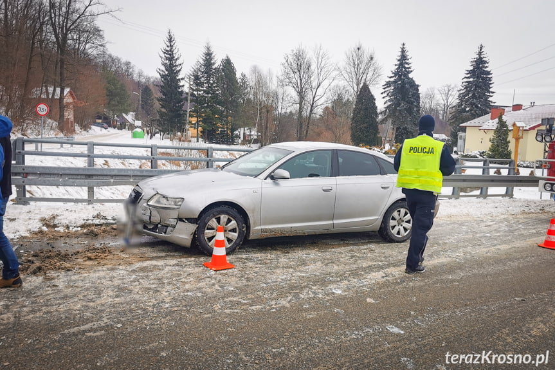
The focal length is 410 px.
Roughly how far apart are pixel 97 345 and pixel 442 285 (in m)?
3.87

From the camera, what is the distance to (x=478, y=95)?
183 ft

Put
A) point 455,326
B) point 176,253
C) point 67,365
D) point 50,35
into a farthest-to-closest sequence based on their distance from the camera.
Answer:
point 50,35, point 176,253, point 455,326, point 67,365

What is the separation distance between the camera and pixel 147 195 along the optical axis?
19.0 ft

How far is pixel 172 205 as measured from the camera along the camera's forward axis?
5590 millimetres

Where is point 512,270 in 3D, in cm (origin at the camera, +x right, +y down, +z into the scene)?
(326, 119, 566)

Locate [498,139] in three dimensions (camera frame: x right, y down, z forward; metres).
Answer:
(18.32, -3.78, 33.78)

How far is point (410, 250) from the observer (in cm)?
540

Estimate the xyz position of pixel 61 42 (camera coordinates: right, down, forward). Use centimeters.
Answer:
(-2300, -1520, 4341)

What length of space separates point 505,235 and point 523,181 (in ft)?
21.2

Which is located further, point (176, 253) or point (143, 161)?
point (143, 161)

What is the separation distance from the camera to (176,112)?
5878 centimetres

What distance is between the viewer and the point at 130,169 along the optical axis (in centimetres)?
929

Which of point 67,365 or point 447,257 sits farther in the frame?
point 447,257

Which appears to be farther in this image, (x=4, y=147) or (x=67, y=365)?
(x=4, y=147)

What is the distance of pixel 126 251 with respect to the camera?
591 cm

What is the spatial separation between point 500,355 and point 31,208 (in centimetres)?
851

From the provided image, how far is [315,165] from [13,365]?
4.74 m

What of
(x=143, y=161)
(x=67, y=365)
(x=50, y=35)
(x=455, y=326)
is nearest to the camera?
(x=67, y=365)

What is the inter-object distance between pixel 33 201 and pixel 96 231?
2.55m

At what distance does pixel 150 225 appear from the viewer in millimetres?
5711

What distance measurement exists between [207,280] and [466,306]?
2.88 metres

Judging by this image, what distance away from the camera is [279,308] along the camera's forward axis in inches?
162
